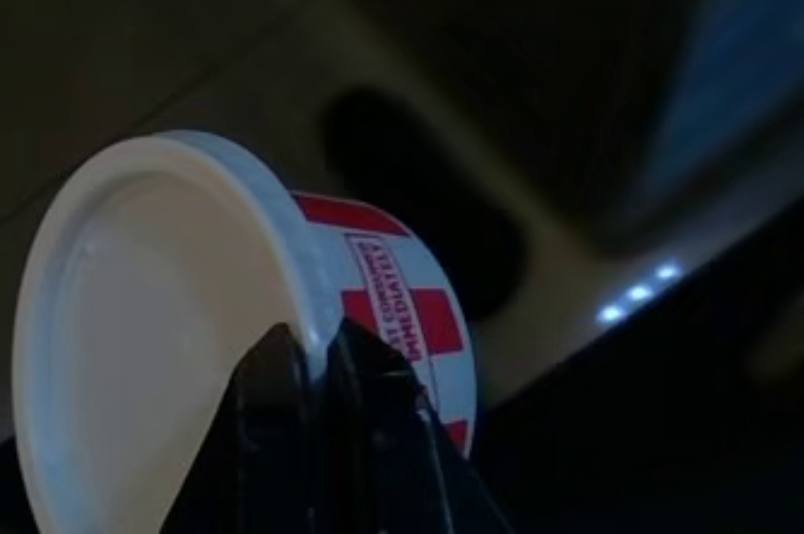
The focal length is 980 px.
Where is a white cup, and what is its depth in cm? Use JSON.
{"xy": [201, 342], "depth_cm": 14.2}
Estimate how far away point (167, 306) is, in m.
0.146
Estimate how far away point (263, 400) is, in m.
0.091
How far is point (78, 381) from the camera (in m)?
0.161
